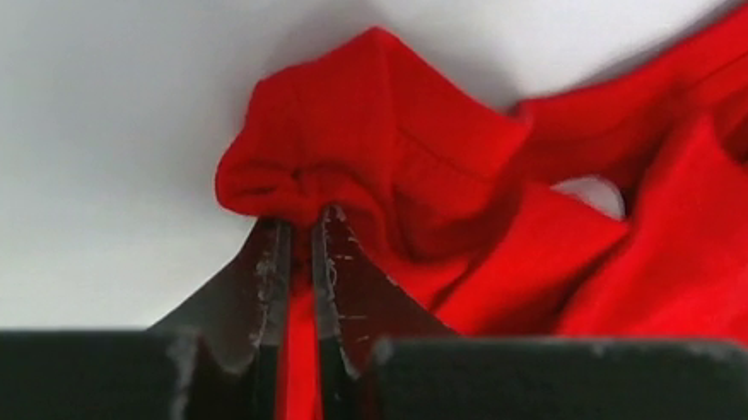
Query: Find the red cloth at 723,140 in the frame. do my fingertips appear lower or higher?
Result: Lower.
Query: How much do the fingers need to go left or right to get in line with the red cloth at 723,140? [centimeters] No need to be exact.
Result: Right by 12cm.
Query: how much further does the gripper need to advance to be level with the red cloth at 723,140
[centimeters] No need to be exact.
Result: Approximately 3cm.
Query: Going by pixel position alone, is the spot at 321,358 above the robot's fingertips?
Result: No.
